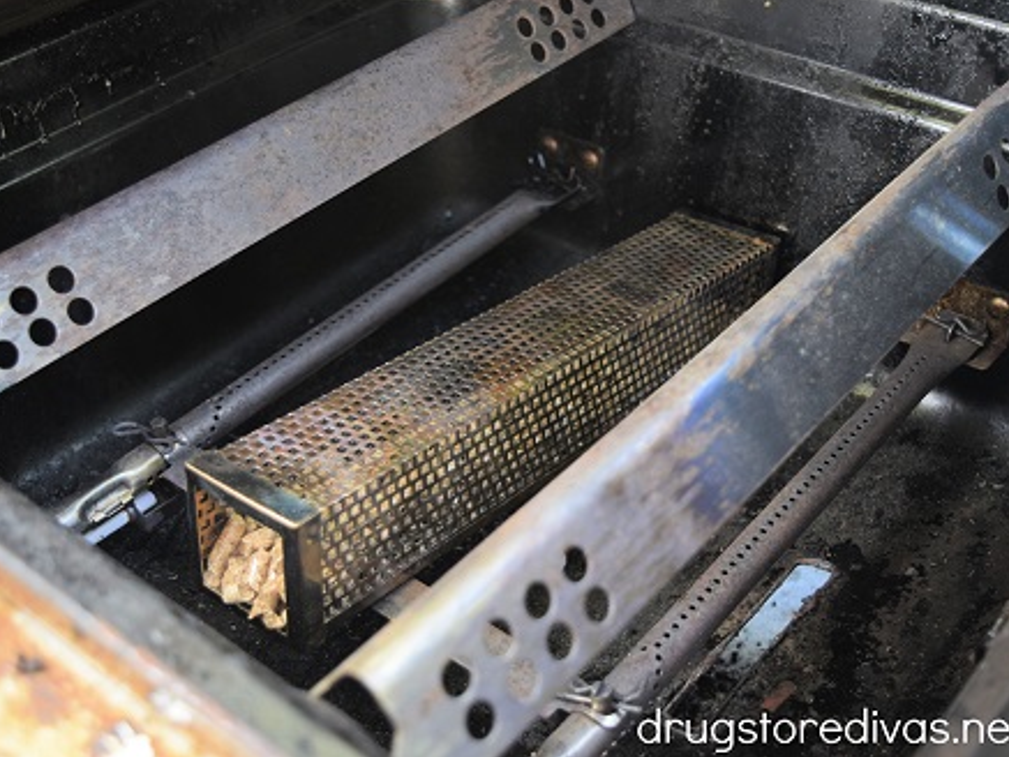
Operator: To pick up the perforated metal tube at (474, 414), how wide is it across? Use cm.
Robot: about 7.0 cm
